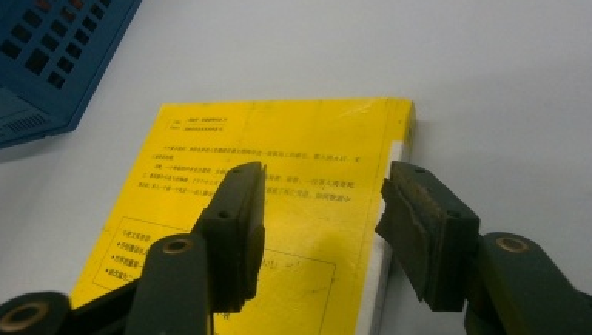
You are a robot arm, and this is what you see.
How much farther from the viewer is the point at column 17, row 6 than the point at column 426, row 184? Reply in plain English.
18.5 cm farther.
What's the spatial distance between the point at column 426, row 184 and the point at column 6, row 13? Reply in plain English.
That's roughly 33.4 cm.
From where the camera is, is the point at column 6, row 13 the more distant one compared to the point at column 321, row 172? Return a boolean.
True
Compared with the point at column 355, row 219, is the point at column 88, row 122 closer to the camera? Return a boolean.
False
Tell me the distance from the camera to the point at column 239, row 111. Reply in plain English.
Somewhere near 17.1 cm.
Next, the distance between the point at column 239, row 111 and the point at column 17, row 6. Reply in plain English.
roughly 23.5 cm
